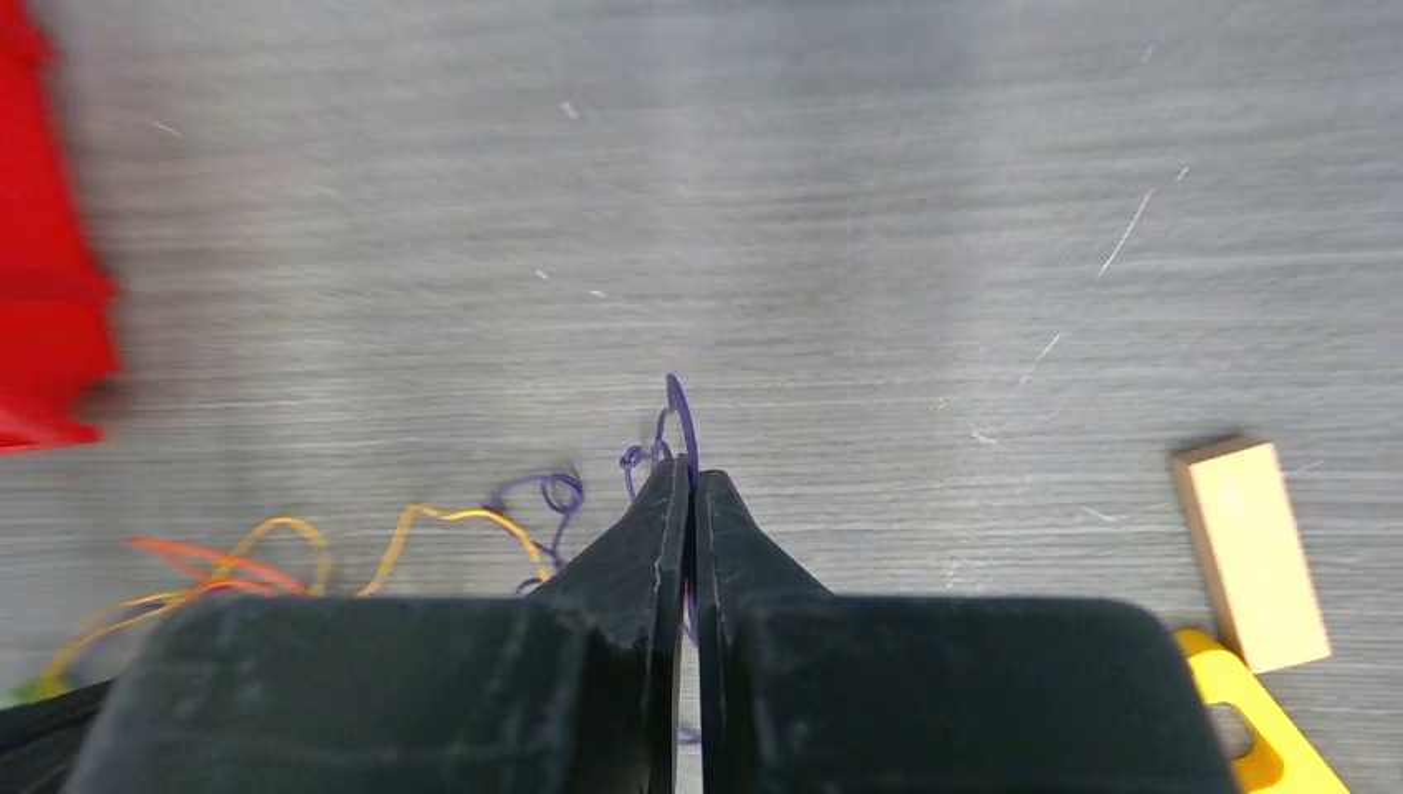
length the wooden block near (x=1230, y=478) please
Measure in centimeters.
7.8

What's the distance from my viewpoint to the wooden block near (x=1230, y=478)? Measure in centimeters.
22.8

